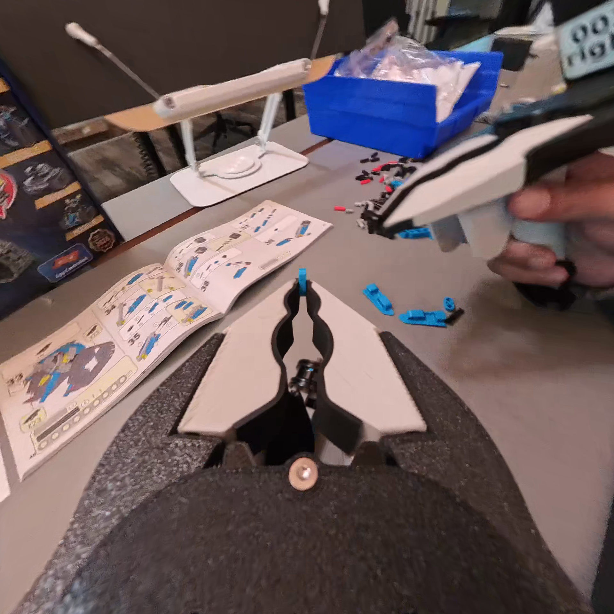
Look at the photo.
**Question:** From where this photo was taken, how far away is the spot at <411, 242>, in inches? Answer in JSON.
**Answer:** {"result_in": 12.1}

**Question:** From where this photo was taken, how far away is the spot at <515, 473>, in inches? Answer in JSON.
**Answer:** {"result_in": 6.3}

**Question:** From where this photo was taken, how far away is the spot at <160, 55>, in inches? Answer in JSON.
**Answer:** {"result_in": 11.2}

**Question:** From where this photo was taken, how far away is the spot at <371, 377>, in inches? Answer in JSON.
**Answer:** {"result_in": 3.0}

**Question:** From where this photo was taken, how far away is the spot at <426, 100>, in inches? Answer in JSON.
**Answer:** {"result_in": 14.5}

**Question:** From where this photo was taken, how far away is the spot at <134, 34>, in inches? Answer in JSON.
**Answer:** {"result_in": 10.7}

